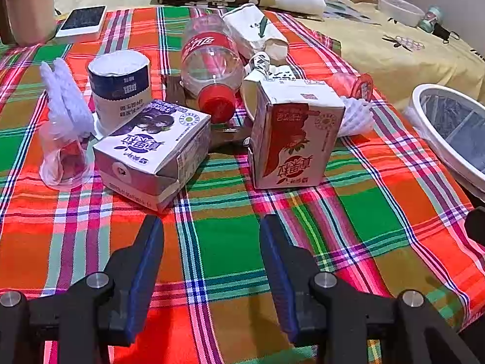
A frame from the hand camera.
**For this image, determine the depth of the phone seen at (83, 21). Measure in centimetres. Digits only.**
42.7

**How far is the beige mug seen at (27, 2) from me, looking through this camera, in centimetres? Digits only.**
34.1

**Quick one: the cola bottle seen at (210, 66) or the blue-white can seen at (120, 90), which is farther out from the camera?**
cola bottle

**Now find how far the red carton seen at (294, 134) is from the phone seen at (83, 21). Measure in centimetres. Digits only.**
40.4

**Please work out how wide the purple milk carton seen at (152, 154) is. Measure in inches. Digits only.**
3.0

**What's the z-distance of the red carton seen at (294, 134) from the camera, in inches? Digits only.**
7.4

